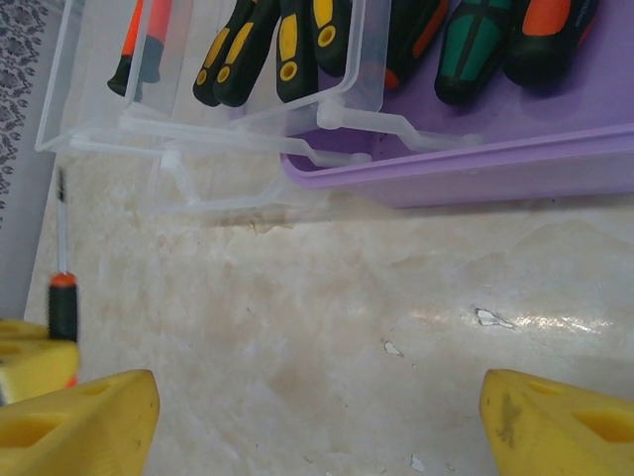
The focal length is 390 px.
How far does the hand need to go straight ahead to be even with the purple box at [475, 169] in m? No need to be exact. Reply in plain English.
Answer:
For the fingertips to be even with the purple box at [475, 169], the arm must advance 0.05 m.
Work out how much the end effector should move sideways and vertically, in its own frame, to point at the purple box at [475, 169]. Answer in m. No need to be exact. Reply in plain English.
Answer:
The in-plane displacement from the gripper axis to the purple box at [475, 169] amounts to 0.05 m to the right and 0.04 m up.
